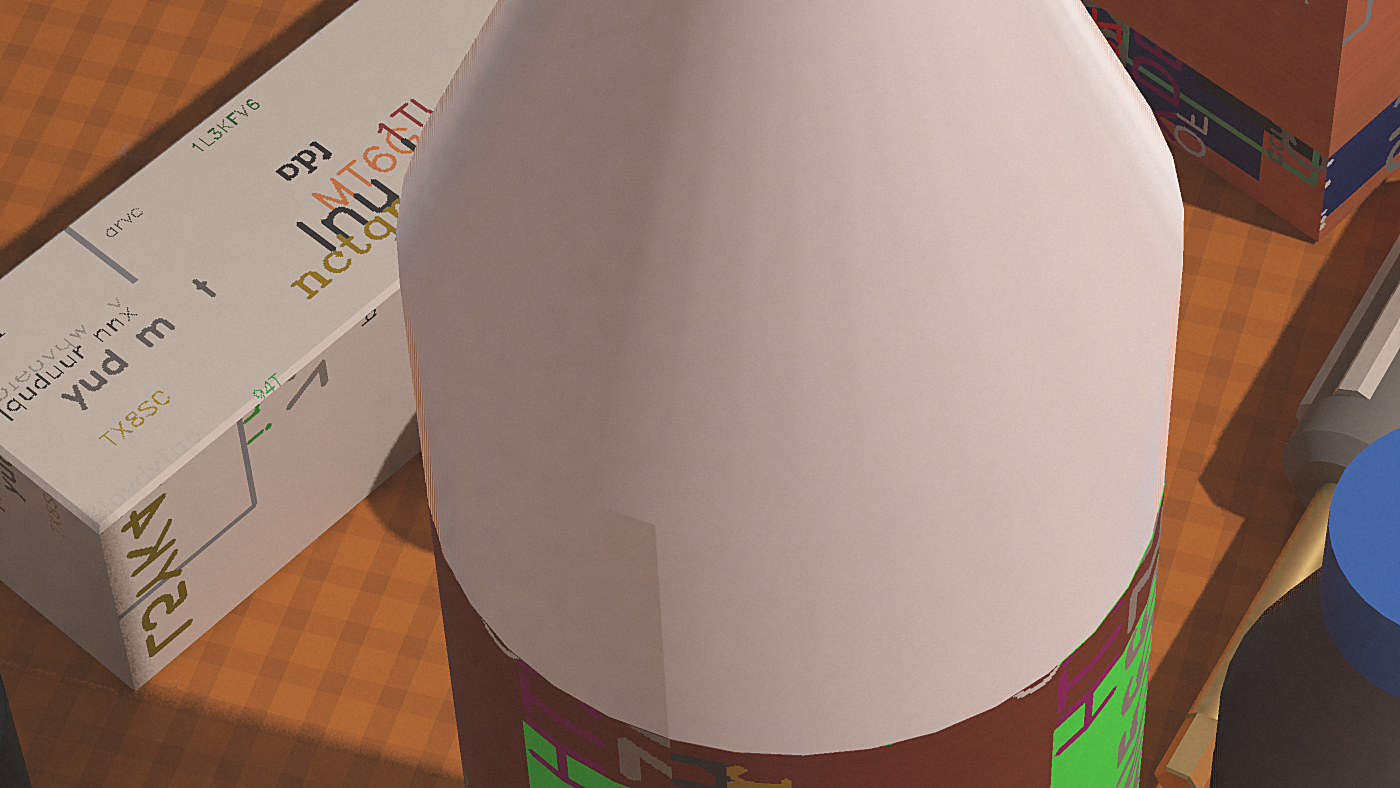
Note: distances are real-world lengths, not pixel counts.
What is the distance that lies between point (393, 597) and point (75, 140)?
0.328 feet

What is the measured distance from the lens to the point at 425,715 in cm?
63.1

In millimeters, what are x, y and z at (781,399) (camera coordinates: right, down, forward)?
(7, 0, 411)

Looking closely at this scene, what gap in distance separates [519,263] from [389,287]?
0.211 metres

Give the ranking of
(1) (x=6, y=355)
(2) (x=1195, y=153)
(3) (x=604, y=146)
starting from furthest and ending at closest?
(2) (x=1195, y=153), (1) (x=6, y=355), (3) (x=604, y=146)

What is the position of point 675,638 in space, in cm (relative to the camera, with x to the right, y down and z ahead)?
(-0.2, 2.3, 43.4)

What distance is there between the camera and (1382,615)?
19.01 inches

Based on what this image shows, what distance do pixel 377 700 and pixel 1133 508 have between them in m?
0.207

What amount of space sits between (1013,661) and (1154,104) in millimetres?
252

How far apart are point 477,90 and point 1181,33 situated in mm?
261

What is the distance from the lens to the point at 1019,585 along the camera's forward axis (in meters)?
0.436

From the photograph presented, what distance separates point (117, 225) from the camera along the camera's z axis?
0.635 meters

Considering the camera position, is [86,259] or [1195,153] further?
[1195,153]

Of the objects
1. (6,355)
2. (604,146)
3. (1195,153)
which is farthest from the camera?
(1195,153)

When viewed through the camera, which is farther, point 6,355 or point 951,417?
point 6,355

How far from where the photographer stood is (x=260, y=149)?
642 millimetres

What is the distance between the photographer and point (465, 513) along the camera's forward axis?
17.53 inches

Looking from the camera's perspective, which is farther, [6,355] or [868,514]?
[6,355]

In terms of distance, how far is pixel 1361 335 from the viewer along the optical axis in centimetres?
64.3

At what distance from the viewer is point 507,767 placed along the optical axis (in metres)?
0.477

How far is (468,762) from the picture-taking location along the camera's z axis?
495mm

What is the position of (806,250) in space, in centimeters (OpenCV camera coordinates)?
(0.9, -1.3, 40.4)

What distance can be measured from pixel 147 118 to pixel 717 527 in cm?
29.7
